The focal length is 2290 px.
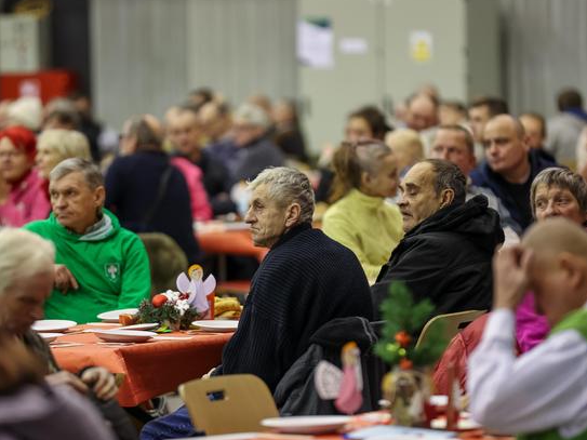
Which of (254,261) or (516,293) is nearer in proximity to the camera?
(516,293)

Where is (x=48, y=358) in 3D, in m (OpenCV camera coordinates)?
(-0.68, 0.38, 6.35)

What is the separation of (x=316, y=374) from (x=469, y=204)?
2.39m

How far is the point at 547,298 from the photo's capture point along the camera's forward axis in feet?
17.4

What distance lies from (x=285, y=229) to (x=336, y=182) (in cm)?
327

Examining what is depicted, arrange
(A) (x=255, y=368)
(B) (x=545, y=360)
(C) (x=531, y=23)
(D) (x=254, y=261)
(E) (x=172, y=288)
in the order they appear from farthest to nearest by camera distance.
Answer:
(C) (x=531, y=23), (D) (x=254, y=261), (E) (x=172, y=288), (A) (x=255, y=368), (B) (x=545, y=360)

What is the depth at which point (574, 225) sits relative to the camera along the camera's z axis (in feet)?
17.4

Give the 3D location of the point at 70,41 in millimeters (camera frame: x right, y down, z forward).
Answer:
(-2732, -2188, 28057)

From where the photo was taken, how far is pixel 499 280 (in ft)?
17.4

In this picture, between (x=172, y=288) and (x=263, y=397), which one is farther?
(x=172, y=288)

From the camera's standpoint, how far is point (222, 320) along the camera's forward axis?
9343 millimetres

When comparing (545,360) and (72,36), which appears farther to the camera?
(72,36)

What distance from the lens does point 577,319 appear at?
5.11 metres

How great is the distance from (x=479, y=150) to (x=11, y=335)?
1074 centimetres

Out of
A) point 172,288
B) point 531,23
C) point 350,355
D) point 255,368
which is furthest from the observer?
point 531,23

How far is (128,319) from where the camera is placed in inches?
361

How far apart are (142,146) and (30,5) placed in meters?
14.1

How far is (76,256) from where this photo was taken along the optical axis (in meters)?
10.00

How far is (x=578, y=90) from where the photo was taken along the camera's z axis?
79.3 feet

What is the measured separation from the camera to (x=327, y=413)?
7.25 meters

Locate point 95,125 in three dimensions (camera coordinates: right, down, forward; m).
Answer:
(-1.80, -0.85, 20.78)

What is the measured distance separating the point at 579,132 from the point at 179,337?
10.9m

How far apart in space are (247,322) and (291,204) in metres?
0.61
